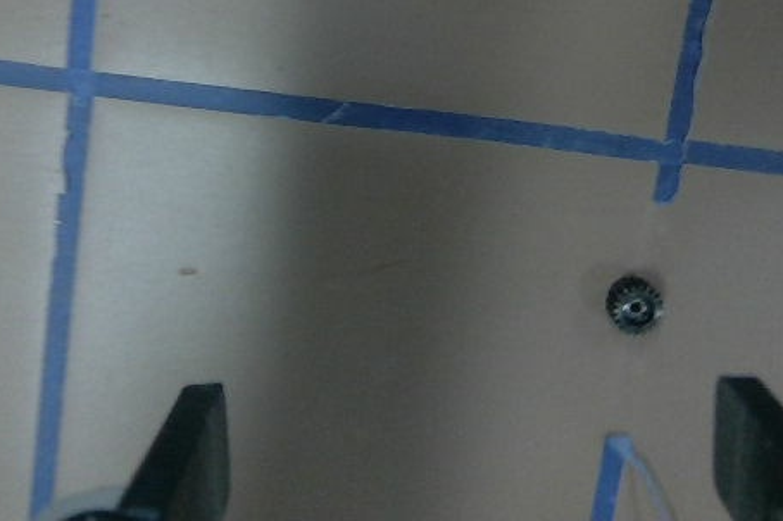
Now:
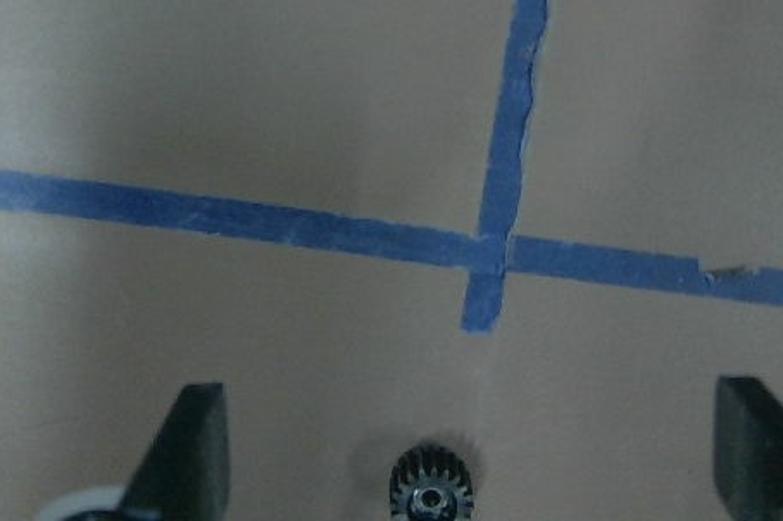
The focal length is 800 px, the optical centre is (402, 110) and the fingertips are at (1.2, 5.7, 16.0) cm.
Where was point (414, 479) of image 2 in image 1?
[624, 294]
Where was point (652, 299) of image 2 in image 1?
[774, 180]
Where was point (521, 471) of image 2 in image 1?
[689, 292]
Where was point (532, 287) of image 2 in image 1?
[698, 173]
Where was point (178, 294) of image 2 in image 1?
[477, 181]
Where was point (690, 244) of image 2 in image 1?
out of view
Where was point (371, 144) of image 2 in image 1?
[599, 83]
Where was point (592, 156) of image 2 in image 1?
[738, 89]
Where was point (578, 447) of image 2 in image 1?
[726, 276]
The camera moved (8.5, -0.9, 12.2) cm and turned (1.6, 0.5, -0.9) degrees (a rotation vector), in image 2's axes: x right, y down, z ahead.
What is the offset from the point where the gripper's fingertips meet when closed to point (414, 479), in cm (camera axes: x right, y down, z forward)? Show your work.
Match in image 1: (624, 294)
Lens distortion: small
Without the rotation = (624, 294) rotated by (-1.6, -0.5, 0.9) degrees = (615, 321)
Disparity in x = 615 − 414 = 201 px
Pixels from centre = 615 − 402 = 213 px
Depth = (focal length × move right − pixels from centre × move ahead) / disparity = (800 × 8.5 − 213 × 12.2) / 201 = (6800 − 2598.6) / 201 = 4201.4 / 201 = 20.9 cm
Right of the camera = (x − centre x) × depth / focal length = (414 − 402) × 20.9 / 800 = 0.3 cm
Down from the camera = (y − centre y) × depth / focal length = (479 − 110) × 20.9 / 800 = 9.6 cm
Offset = (right, down, depth) − fingertips = (0.3, 9.6, 20.9) − (1.2, 5.7, 16.0) = (-0.9, 3.9, 4.9) cm
Between the fingers? no
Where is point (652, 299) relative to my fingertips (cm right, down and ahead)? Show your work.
Match in image 1: (774, 180)
Lens distortion: small
Without the rotation = (774, 180) rotated by (-1.6, -0.5, 0.9) degrees = (765, 208)
Disparity in x = 765 − 652 = 113 px
Pixels from centre = 765 − 402 = 363 px
Depth = (focal length × move right − pixels from centre × move ahead) / disparity = (800 × 8.5 − 363 × 12.2) / 113 = (6800 − 4428.6) / 113 = 2371.4 / 113 = 21.0 cm
Right of the camera = (x − centre x) × depth / focal length = (652 − 402) × 21.0 / 800 = 6.6 cm
Down from the camera = (y − centre y) × depth / focal length = (299 − 110) × 21.0 / 800 = 5.0 cm
Offset = (right, down, depth) − fingertips = (6.6, 5.0, 21.0) − (1.2, 5.7, 16.0) = (5.4, -0.7, 5.0) cm
Between the fingers? no
